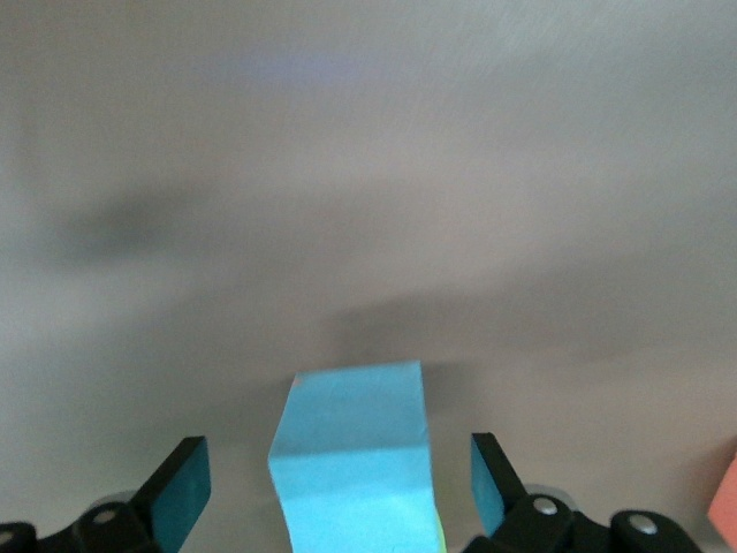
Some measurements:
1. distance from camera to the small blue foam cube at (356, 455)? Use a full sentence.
The distance from the camera to the small blue foam cube at (356, 455) is 14.5 cm.
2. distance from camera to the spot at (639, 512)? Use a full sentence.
The distance from the camera to the spot at (639, 512) is 9.9 cm.
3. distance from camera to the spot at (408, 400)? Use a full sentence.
The distance from the camera to the spot at (408, 400) is 17.5 cm.
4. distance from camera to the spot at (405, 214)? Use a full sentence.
The distance from the camera to the spot at (405, 214) is 18.8 cm.
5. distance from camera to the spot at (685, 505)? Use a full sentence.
The distance from the camera to the spot at (685, 505) is 24.4 cm.
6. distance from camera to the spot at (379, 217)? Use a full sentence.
The distance from the camera to the spot at (379, 217) is 18.8 cm.
